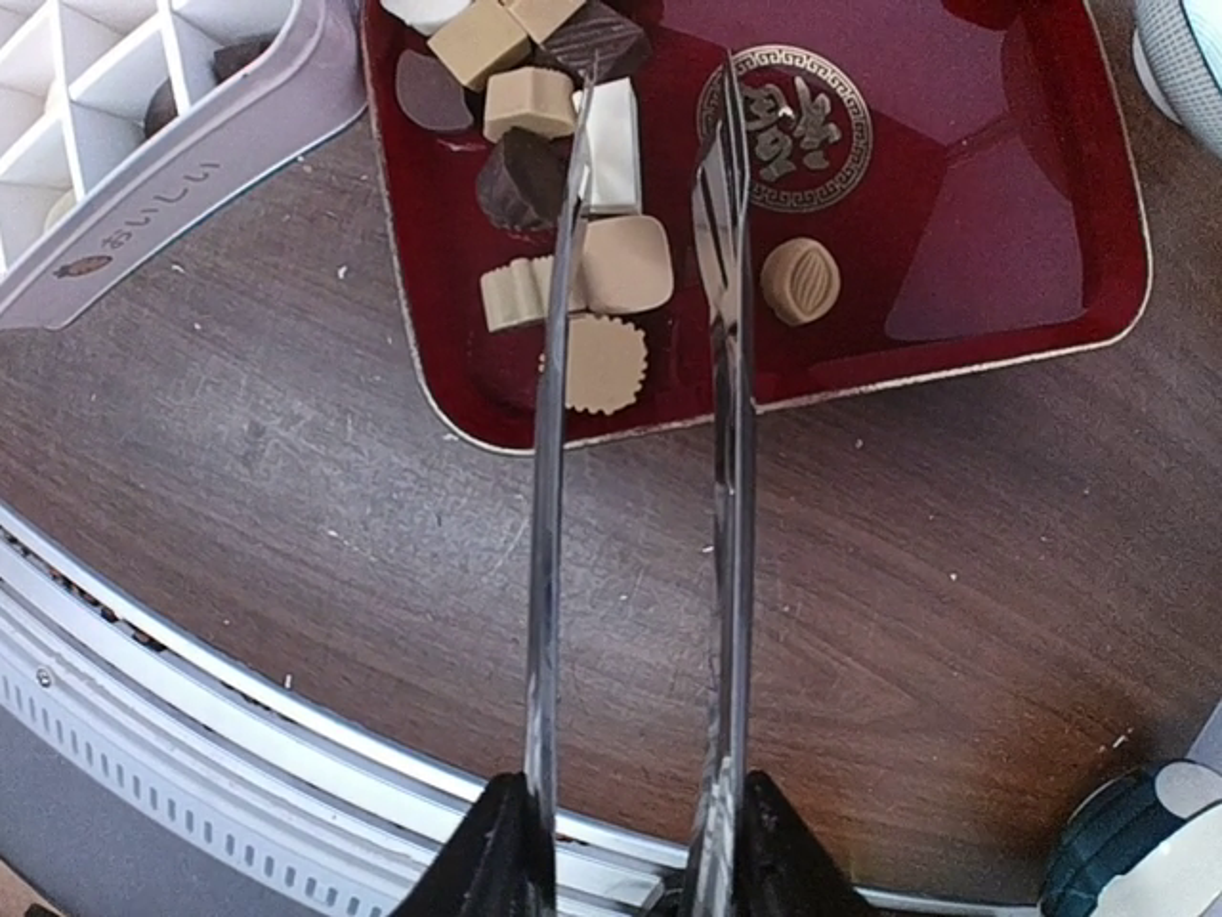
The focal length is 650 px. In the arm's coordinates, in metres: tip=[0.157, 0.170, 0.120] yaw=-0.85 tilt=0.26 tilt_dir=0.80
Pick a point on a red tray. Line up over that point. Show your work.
Red tray: at (974, 199)
Going straight down, the gripper lands at: (636, 569)
Gap right in the picture ≈ 0.113 m
Gap up in the picture ≈ 0.119 m
Picture right, in the arm's axes = (cos(yaw), sin(yaw)) = (cos(-0.85), sin(-0.85)) = (0.660, -0.751)
Picture up, in the arm's axes = (-sin(yaw), cos(yaw)) = (0.751, 0.660)
Move = gap right × picture right + gap up × picture up = 0.113 × (0.660, -0.751) + 0.119 × (0.751, 0.660) = (0.164, -0.006) m
Target = tip + move = (0.157, 0.170) + (0.164, -0.006) = (0.321, 0.164) m
Distance to move = √(0.164² + (-0.006)²) = 0.164 m
Lined up to begin with (within 0.02 m)? 0.164 ≥ 0.02, so no
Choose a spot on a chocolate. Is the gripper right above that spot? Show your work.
Chocolate: at (520, 190)
Going straight down, the gripper lands at: (636, 569)
Gap right in the picture ≈ -0.028 m
Gap up in the picture ≈ 0.111 m
Picture right, in the arm's axes = (cos(yaw), sin(yaw)) = (cos(-0.85), sin(-0.85)) = (0.660, -0.751)
Picture up, in the arm's axes = (-sin(yaw), cos(yaw)) = (0.751, 0.660)
Move = gap right × picture right + gap up × picture up = -0.028 × (0.660, -0.751) + 0.111 × (0.751, 0.660) = (0.065, 0.094) m
Target = tip + move = (0.157, 0.170) + (0.065, 0.094) = (0.222, 0.264) m
Distance to move = √(0.065² + 0.094²) = 0.114 m
Lined up (within 0.02 m)? 0.114 ≥ 0.02, so no
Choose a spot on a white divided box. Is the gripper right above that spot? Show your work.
White divided box: at (96, 195)
Going straight down, the gripper lands at: (636, 569)
Gap right in the picture ≈ -0.147 m
Gap up in the picture ≈ 0.122 m
Picture right, in the arm's axes = (cos(yaw), sin(yaw)) = (cos(-0.85), sin(-0.85)) = (0.660, -0.751)
Picture up, in the arm's axes = (-sin(yaw), cos(yaw)) = (0.751, 0.660)
Move = gap right × picture right + gap up × picture up = -0.147 × (0.660, -0.751) + 0.122 × (0.751, 0.660) = (-0.005, 0.191) m
Target = tip + move = (0.157, 0.170) + (-0.005, 0.191) = (0.152, 0.361) m
Distance to move = √((-0.005)² + 0.191²) = 0.191 m
Lined up (within 0.02 m)? 0.191 ≥ 0.02, so no
